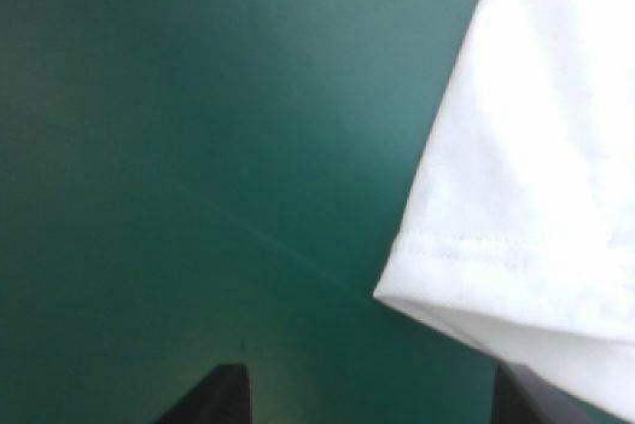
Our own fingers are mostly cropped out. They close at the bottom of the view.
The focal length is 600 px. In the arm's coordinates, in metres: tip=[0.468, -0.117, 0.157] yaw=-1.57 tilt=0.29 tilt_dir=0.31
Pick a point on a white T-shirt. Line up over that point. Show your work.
White T-shirt: pixel (580, 239)
Going straight down, the gripper lands at: (394, 326)
Error right in the picture ≈ 0.056 m
Error up in the picture ≈ 0.028 m
Picture right, in the arm's axes = (cos(yaw), sin(yaw)) = (cos(-1.57), sin(-1.57)) = (0.001, -1.000)
Picture up, in the arm's axes = (-sin(yaw), cos(yaw)) = (1.000, 0.001)
Move = error right × picture right + error up × picture up = 0.056 × (0.001, -1.000) + 0.028 × (1.000, 0.001) = (0.028, -0.056) m
New position = tip + move = (0.468, -0.117) + (0.028, -0.056) = (0.496, -0.173) m
Distance to move = √(0.028² + (-0.056)²) = 0.063 m
Lined up before the move (within 0.02 m)? 0.063 ≥ 0.02, so no
